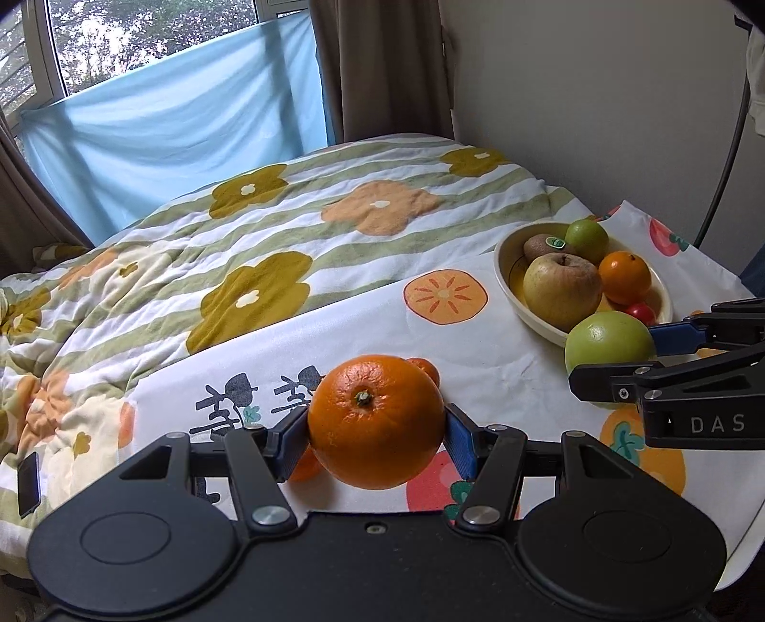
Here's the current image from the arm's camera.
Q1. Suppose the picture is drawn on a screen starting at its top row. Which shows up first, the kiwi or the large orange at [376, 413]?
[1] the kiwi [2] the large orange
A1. 1

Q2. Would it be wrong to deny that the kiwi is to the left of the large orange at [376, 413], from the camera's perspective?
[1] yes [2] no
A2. 2

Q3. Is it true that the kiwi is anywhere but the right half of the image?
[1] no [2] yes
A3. 1

